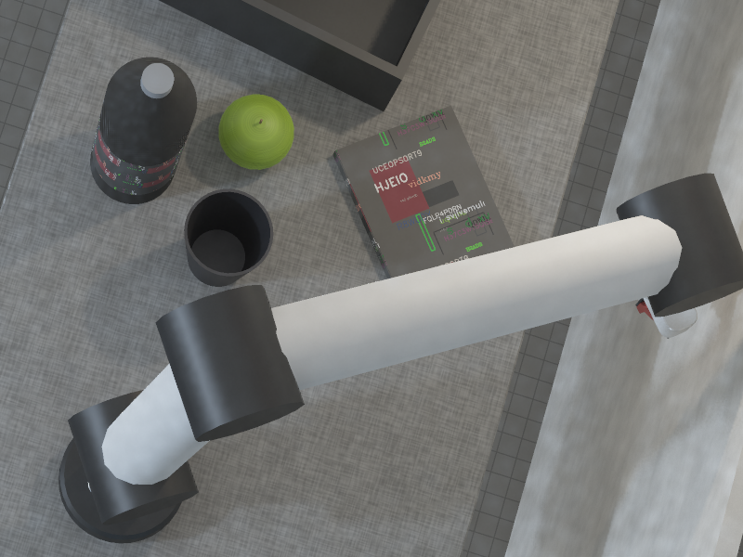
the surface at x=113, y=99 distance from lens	2.91 meters
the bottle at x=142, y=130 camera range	2.91 meters
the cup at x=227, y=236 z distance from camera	3.15 meters
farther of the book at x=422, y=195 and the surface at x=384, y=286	the book at x=422, y=195
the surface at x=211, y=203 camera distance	3.07 meters
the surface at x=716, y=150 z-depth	3.32 meters
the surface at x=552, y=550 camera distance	3.55 meters
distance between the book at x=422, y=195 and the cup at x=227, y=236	0.21 meters
